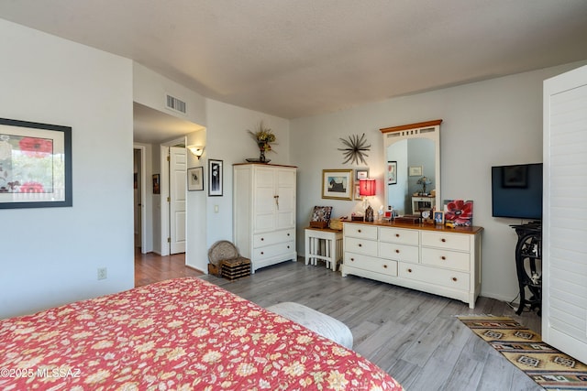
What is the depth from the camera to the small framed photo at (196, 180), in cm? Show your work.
Edges: (195, 167), (195, 191)
Physical size across the line of sight: about 37.4 cm
Size in pixels = 191 - 167 = 24 px
Focal length: about 280 px
Distance = focal length * physical size / size in pixels = 280 * 37.4 / 24 = 436.3 cm
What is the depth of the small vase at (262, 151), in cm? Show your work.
Edges: (261, 142), (262, 163)
Physical size across the line of sight: about 34.4 cm
Size in pixels = sqrt((262 - 261)^2 + (163 - 142)^2) = 21 px
Distance = focal length * physical size / size in pixels = 280 * 34.4 / 21 = 458.7 cm
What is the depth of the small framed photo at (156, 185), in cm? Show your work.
Edges: (156, 173), (156, 194)
Physical size across the line of sight: about 39.8 cm
Size in pixels = 194 - 173 = 21 px
Distance = focal length * physical size / size in pixels = 280 * 39.8 / 21 = 530.7 cm
